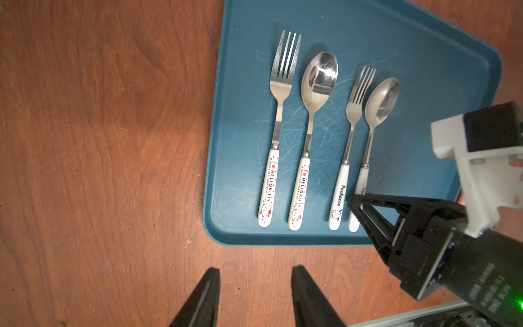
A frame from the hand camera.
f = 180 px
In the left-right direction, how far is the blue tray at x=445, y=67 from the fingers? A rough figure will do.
right 0.24 m

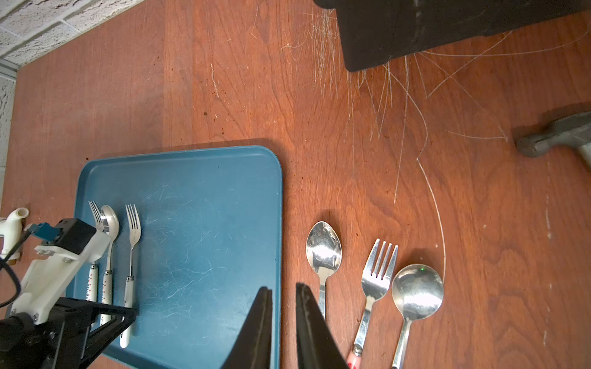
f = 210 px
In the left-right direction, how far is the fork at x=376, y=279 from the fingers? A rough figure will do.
right 0.08 m

